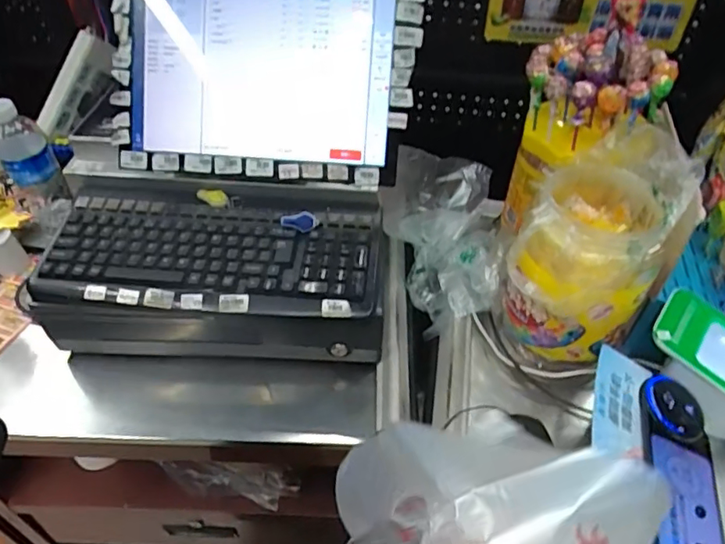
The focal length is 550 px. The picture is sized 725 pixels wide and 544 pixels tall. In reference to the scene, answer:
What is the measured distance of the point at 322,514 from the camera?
29.74 inches

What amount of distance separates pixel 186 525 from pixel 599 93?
78.7 centimetres

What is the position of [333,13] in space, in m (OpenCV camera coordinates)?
(-0.032, -0.285, 0.605)

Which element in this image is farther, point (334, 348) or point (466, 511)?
point (334, 348)

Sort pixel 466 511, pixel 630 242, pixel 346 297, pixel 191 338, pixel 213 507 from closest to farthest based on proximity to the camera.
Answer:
pixel 466 511, pixel 630 242, pixel 346 297, pixel 191 338, pixel 213 507

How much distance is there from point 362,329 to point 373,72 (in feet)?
0.942

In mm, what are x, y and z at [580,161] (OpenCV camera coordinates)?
(241, -122, 605)

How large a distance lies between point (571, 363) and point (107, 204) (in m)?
0.599

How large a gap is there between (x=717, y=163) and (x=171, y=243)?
747mm

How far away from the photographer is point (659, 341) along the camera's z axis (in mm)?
598

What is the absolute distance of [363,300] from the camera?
1.965ft

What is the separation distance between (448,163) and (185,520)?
636mm

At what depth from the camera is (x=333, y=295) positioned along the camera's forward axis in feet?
1.966

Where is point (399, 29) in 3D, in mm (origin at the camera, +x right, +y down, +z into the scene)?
(40, -262, 592)

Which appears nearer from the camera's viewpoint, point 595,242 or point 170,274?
point 595,242

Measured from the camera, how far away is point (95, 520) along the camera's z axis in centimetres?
78.1

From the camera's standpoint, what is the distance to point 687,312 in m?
0.619

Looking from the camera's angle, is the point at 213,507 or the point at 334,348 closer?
the point at 334,348

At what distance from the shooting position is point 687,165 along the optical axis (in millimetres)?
561

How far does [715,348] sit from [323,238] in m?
0.470

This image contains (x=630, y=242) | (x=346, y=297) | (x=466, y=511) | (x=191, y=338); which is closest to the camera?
(x=466, y=511)

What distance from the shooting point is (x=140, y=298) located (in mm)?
624

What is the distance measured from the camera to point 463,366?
0.672m
